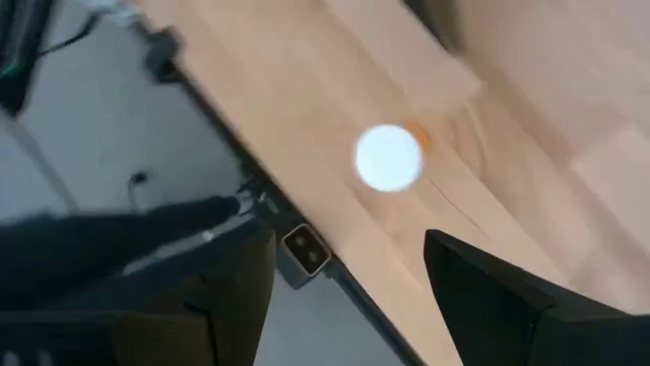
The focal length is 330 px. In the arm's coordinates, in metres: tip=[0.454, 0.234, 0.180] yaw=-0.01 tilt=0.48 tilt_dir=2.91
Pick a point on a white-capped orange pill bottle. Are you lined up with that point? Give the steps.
White-capped orange pill bottle: at (389, 158)
Where the gripper would land: (422, 173)
Error right in the image ≈ -0.021 m
Error up in the image ≈ 0.009 m
Image right, in the arm's axes = (cos(yaw), sin(yaw)) = (cos(-0.01), sin(-0.01)) = (1.000, -0.010)
Image up, in the arm's axes = (-sin(yaw), cos(yaw)) = (0.010, 1.000)
Move = error right · image right + error up · image up = -0.021 · (1.000, -0.010) + 0.009 · (0.010, 1.000) = (-0.021, 0.009) m
Target = tip + move = (0.454, 0.234) + (-0.021, 0.009) = (0.433, 0.243) m
Distance to move = √((-0.021)² + 0.009²) = 0.023 m
Lined up (within 0.02 m)? 0.023 ≥ 0.02, so no
